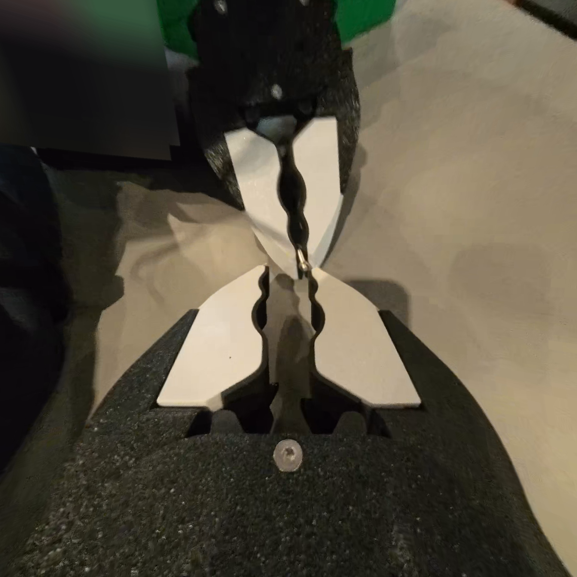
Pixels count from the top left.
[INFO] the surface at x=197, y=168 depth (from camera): 9.6 inches
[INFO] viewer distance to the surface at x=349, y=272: 6.8 inches
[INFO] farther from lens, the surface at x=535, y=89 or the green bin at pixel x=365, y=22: the green bin at pixel x=365, y=22
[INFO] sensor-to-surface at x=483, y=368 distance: 5.3 inches
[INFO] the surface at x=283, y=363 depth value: 6.0 inches
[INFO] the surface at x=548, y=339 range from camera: 5.4 inches
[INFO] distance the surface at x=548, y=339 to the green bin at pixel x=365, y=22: 14.8 inches
